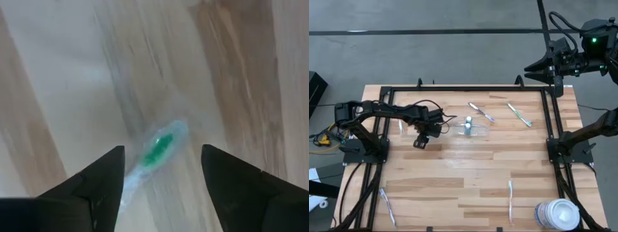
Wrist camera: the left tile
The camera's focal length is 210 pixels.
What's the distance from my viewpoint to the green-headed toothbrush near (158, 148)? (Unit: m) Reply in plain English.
0.123 m from the camera.

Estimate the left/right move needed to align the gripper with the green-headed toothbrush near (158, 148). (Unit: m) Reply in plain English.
Looks like 0.003 m to the left.

